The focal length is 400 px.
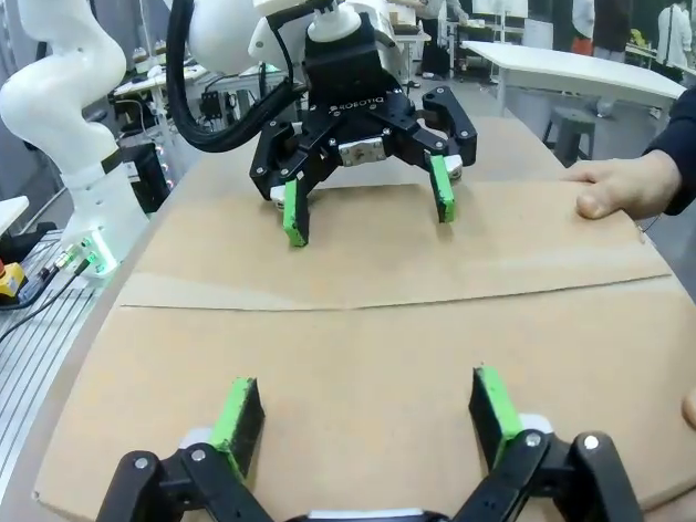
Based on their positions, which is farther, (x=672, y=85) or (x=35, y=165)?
(x=35, y=165)

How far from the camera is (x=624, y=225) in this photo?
237 mm

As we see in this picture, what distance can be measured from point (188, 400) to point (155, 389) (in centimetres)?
1.8

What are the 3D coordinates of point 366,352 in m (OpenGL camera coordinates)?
(0.008, -0.037, -0.162)

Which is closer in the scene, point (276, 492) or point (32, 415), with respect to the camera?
point (276, 492)

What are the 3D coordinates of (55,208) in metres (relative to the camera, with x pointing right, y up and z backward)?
(-2.579, 0.478, -2.858)

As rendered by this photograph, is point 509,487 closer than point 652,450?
Yes

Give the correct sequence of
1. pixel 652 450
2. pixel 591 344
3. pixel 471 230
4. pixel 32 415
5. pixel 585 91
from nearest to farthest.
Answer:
pixel 652 450
pixel 591 344
pixel 471 230
pixel 32 415
pixel 585 91

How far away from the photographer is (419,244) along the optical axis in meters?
0.24

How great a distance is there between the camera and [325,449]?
0.422ft

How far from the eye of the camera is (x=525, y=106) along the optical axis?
11.051 ft

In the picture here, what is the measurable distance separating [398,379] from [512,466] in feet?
0.23

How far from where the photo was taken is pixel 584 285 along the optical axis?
18.1 centimetres

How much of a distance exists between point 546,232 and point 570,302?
0.251 ft

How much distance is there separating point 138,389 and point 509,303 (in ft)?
0.57

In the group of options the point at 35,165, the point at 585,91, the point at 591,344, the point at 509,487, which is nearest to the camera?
the point at 509,487

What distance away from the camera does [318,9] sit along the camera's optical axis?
228 millimetres

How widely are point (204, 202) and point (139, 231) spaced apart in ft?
1.41

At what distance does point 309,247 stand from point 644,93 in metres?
1.60

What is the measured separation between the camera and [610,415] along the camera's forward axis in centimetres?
12.3

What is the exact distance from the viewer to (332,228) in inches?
10.11

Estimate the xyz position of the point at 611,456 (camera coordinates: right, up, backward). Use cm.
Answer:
(6.8, -5.0, -7.8)

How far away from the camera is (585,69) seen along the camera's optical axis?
4.057ft
